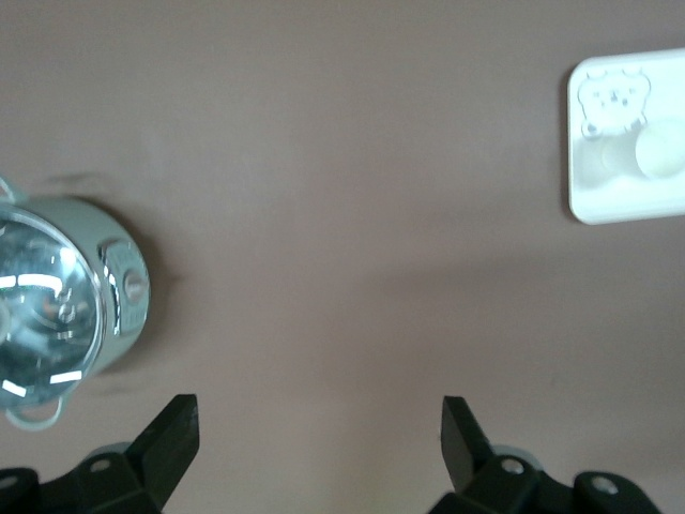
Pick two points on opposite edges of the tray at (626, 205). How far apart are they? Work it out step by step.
Physical span ≈ 22.8 cm
Edges: (626, 55), (626, 221)
Apparent span = 221 - 55 = 166 px
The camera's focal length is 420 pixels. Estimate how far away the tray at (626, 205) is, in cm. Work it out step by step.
Distance = focal length × physical span / apparent span = 420 × 22.8 / 166 = 57.7 cm
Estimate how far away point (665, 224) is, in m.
0.61
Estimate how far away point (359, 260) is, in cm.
60.4
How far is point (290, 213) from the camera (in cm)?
58.9
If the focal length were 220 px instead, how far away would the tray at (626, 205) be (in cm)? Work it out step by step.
Distance = focal length × physical span / apparent span = 220 × 22.8 / 166 = 30.2 cm
